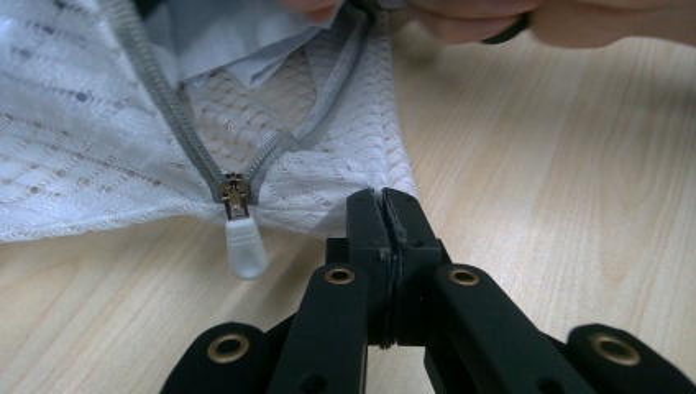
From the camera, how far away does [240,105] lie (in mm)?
140

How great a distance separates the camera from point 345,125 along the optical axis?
0.438ft

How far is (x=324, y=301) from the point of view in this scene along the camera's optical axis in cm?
6.2

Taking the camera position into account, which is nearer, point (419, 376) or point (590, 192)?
point (419, 376)

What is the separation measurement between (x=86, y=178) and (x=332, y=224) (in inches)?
3.06

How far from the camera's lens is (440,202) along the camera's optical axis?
0.143m

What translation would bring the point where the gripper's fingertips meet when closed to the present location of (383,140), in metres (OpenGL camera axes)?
(0.003, 0.028, -0.017)

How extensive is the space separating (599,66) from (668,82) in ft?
0.123

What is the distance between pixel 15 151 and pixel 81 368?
0.224 ft

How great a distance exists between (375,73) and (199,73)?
7.4 cm

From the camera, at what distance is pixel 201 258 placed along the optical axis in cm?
12.4

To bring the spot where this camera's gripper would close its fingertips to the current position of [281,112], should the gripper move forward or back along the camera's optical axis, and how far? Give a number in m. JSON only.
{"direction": "forward", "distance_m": 0.029}

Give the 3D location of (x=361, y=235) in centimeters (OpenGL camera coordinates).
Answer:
(0.3, -0.9, -8.0)

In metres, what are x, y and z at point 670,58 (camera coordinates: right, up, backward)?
(0.179, 0.077, -0.196)

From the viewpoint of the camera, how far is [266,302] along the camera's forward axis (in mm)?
120

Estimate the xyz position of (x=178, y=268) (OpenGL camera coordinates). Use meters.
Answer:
(-0.058, -0.024, -0.122)

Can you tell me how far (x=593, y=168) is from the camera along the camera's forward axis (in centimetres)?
15.8

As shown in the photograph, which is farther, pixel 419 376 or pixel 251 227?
pixel 419 376

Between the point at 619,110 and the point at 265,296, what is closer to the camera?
the point at 265,296

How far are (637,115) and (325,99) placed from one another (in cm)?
15.6

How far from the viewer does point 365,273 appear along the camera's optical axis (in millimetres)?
69

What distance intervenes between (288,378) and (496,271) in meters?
0.107

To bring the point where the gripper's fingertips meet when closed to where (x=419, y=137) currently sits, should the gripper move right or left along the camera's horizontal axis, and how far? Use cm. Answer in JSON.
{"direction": "right", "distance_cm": 2.1}

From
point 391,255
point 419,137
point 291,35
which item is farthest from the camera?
point 419,137

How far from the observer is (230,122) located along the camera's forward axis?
13.1cm

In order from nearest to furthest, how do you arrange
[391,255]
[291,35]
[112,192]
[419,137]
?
[391,255]
[112,192]
[291,35]
[419,137]

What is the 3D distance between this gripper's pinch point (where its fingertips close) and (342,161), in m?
0.022
